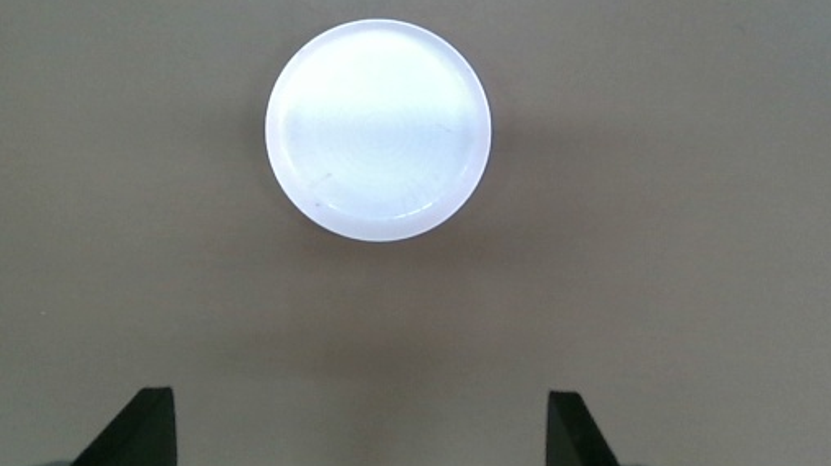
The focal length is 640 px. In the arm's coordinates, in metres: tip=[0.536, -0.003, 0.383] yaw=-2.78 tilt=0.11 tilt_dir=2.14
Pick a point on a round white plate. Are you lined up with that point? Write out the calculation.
Round white plate: at (378, 129)
Going straight down, the gripper lands at: (382, 149)
Gap right in the picture ≈ -0.002 m
Gap up in the picture ≈ 0.017 m
Picture right, in the arm's axes = (cos(yaw), sin(yaw)) = (cos(-2.78), sin(-2.78)) = (-0.935, -0.354)
Picture up, in the arm's axes = (-sin(yaw), cos(yaw)) = (0.354, -0.935)
Move = gap right × picture right + gap up × picture up = -0.002 × (-0.935, -0.354) + 0.017 × (0.354, -0.935) = (0.008, -0.015) m
Target = tip + move = (0.536, -0.003) + (0.008, -0.015) = (0.544, -0.018) m
Distance to move = √(0.008² + (-0.015)²) = 0.017 m
Lined up (within 0.02 m)? 0.017 < 0.02, so yes
